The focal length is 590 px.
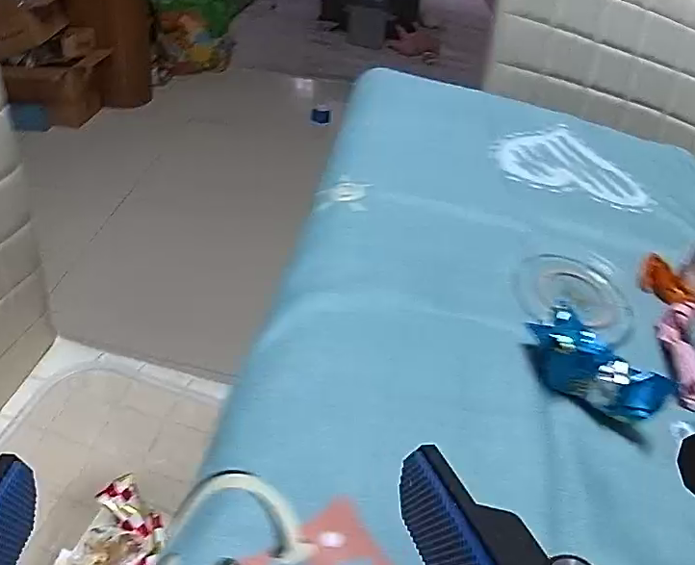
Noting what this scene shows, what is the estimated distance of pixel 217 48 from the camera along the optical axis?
2.534 meters

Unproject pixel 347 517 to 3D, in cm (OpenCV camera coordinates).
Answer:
(0.3, 9.7, 23.4)

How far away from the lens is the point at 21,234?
54.1cm

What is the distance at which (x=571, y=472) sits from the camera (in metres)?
0.271

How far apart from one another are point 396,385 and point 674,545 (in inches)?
6.76

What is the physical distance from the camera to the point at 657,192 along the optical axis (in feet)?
1.742

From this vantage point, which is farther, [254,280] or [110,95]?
[110,95]

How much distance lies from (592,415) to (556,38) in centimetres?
56.6

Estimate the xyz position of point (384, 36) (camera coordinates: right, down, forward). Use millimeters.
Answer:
(257, -1379, 3147)

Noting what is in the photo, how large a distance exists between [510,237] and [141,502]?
39.4cm

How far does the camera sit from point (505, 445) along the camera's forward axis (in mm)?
277

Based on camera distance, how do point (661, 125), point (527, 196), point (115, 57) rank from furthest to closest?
point (115, 57), point (661, 125), point (527, 196)

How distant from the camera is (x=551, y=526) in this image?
0.805 feet

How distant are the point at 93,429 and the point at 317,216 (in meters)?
0.277

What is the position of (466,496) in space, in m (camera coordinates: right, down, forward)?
(0.022, 0.037, 0.100)

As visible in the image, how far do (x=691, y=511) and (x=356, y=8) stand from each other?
3.240m

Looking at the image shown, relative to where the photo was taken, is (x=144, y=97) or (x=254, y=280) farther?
(x=144, y=97)

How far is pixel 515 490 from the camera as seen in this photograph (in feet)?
0.845

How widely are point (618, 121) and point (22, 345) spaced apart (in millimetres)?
817

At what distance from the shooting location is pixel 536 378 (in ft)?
1.036

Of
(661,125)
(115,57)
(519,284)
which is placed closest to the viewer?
(519,284)

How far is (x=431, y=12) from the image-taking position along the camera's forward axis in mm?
4036

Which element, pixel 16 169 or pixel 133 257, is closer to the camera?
pixel 16 169
